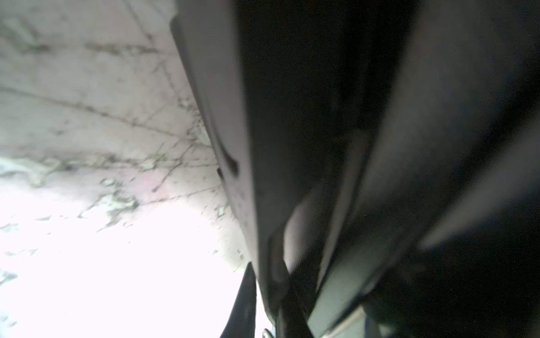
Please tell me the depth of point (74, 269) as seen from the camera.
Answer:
0.092 metres
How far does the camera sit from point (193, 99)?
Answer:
0.094 metres
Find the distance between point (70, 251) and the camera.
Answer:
0.087 metres
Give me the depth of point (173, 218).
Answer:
0.119 metres
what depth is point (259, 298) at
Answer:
0.221 metres
